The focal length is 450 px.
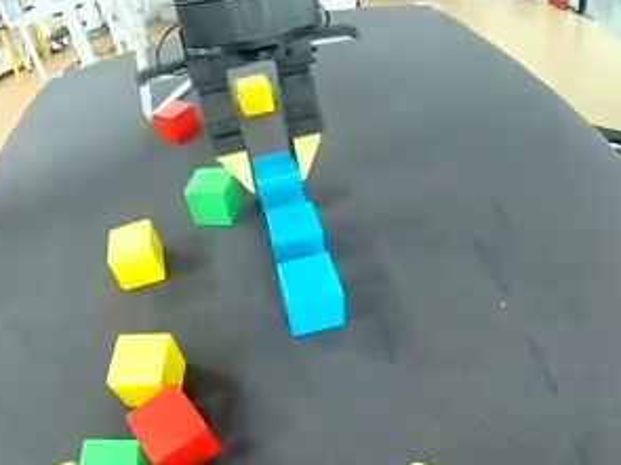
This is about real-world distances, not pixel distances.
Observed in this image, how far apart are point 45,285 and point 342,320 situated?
221 millimetres

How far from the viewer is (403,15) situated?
65.0cm

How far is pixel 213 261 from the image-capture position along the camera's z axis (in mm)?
290

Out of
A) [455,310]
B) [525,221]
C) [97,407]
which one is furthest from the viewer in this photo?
[525,221]

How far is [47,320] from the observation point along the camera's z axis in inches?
10.40

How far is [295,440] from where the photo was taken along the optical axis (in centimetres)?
19.8

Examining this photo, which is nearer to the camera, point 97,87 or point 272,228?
point 272,228

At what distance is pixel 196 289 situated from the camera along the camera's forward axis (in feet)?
0.90

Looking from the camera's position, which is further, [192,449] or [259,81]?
[259,81]

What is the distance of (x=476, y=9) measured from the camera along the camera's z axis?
10.526 ft

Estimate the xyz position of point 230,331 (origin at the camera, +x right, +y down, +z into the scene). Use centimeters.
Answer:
(-4.6, 5.6, 24.8)

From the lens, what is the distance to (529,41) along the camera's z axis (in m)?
2.69

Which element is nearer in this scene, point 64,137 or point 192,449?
point 192,449

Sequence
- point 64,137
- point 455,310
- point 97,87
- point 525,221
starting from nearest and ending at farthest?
point 455,310 → point 525,221 → point 64,137 → point 97,87

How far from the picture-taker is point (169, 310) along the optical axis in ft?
0.86

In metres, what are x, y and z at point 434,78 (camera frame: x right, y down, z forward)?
(0.141, -0.176, 0.469)

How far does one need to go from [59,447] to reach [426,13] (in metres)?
0.75

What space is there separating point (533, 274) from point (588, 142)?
0.21 m

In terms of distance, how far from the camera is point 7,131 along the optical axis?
7.996 feet

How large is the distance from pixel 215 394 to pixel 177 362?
0.03 m

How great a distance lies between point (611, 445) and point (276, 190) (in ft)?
0.84

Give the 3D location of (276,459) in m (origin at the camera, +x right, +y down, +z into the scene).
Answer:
(-0.014, 0.107, 0.191)

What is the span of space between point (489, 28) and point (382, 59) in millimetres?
2964
